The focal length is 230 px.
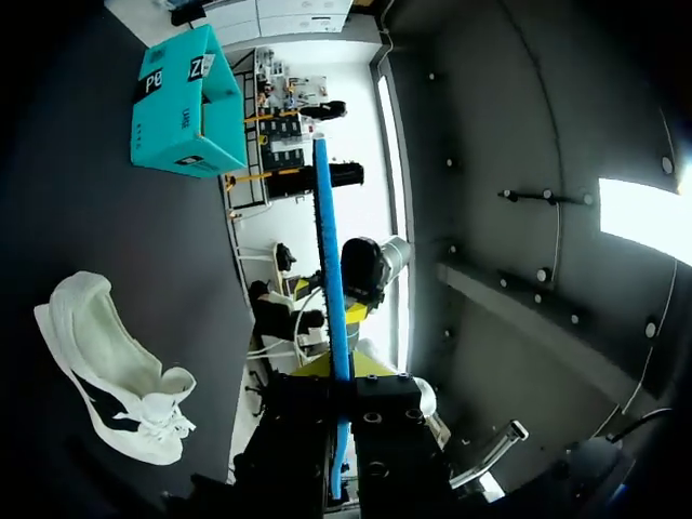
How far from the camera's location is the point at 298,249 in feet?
10.540

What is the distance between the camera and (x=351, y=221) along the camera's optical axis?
3.307 metres

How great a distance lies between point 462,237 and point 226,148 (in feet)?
10.509

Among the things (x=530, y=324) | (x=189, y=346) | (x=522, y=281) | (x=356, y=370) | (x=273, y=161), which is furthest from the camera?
(x=273, y=161)

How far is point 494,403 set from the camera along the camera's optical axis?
235.6 cm

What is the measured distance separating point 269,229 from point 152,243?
2.816 m

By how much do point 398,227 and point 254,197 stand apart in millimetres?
2070

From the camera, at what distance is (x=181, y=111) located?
23.7 centimetres

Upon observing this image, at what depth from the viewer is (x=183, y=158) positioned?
33.8 centimetres

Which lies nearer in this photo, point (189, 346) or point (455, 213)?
point (189, 346)

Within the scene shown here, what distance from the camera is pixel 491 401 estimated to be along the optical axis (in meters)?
2.440

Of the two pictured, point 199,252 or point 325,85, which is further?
point 325,85

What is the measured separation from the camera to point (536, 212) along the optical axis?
64.77 inches

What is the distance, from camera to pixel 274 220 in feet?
9.887

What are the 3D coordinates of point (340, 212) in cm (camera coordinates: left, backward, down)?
(5.2, -323.1, -76.2)

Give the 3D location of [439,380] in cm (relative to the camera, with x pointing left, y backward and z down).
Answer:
(-197.4, -398.8, 236.2)

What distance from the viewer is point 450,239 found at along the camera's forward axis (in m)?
3.285

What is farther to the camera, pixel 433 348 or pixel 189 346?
pixel 433 348

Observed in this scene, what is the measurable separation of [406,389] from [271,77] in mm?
3678

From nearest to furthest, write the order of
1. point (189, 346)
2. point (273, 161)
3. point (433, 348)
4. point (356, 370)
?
point (356, 370)
point (189, 346)
point (273, 161)
point (433, 348)

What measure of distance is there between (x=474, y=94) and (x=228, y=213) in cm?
305.9

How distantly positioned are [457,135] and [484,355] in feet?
10.352

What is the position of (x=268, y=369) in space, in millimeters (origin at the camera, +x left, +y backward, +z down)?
(1282, -3477, 1776)
